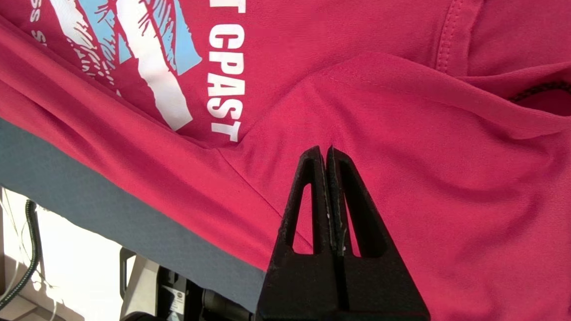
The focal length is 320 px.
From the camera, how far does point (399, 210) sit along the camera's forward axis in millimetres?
177

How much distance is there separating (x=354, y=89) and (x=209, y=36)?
0.103 meters

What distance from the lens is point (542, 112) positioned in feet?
0.436

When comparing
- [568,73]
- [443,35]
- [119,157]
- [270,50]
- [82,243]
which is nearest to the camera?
[568,73]

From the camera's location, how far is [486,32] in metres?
0.151

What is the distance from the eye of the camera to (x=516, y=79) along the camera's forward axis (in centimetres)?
13.6

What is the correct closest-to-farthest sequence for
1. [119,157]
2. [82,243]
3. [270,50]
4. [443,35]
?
[443,35] → [270,50] → [119,157] → [82,243]

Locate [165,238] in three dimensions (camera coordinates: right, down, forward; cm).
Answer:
(-10.6, 6.8, 28.1)

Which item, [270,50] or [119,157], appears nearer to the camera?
[270,50]

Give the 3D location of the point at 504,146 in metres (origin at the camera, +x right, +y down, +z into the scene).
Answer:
(0.107, -0.007, 0.151)

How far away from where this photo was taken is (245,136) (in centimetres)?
20.9

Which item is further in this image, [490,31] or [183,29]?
[183,29]

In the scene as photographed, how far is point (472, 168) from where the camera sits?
0.159 metres

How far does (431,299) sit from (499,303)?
0.033m

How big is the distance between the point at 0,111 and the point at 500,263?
397mm

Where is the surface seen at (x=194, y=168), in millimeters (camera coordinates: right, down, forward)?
(-63, 5, 221)

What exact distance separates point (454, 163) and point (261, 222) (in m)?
0.122

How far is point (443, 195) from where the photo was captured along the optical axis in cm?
16.7

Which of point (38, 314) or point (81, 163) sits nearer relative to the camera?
point (81, 163)

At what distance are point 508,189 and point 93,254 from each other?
1.305 metres

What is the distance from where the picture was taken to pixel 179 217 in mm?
239

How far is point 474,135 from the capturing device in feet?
0.509

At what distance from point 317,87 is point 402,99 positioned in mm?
46
